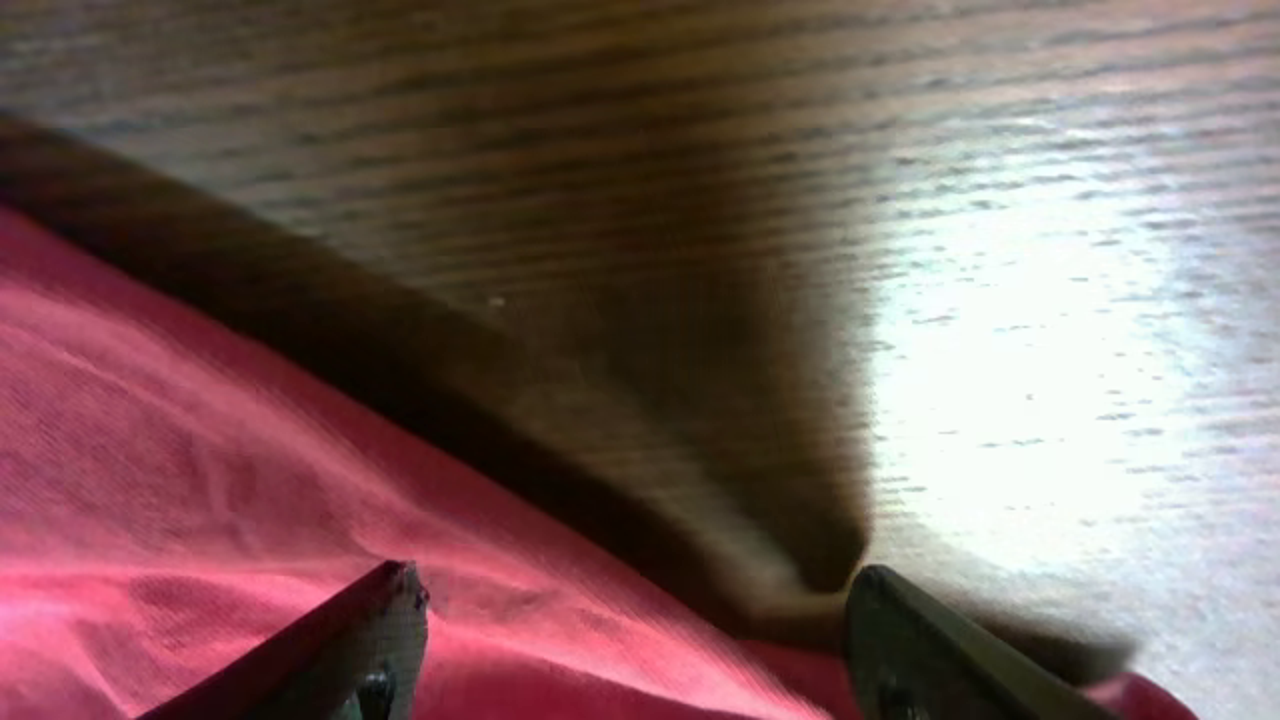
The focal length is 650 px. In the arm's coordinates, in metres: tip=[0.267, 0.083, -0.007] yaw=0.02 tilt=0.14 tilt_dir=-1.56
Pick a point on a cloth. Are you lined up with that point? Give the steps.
Cloth: at (211, 489)
Where the gripper would land: (632, 596)
Offset right in the picture ≈ -0.056 m
Offset up in the picture ≈ 0.020 m
Picture right, in the arm's axes = (cos(yaw), sin(yaw)) = (cos(0.02), sin(0.02)) = (1.000, 0.020)
Picture up, in the arm's axes = (-sin(yaw), cos(yaw)) = (-0.020, 1.000)
Move = offset right · picture right + offset up · picture up = -0.056 · (1.000, 0.020) + 0.020 · (-0.020, 1.000) = (-0.056, 0.019) m
Goal = tip + move = (0.267, 0.083) + (-0.056, 0.019) = (0.211, 0.102) m
Length of the move = √((-0.056)² + 0.019²) = 0.059 m
Lined up (within 0.02 m)? 0.059 ≥ 0.02, so no
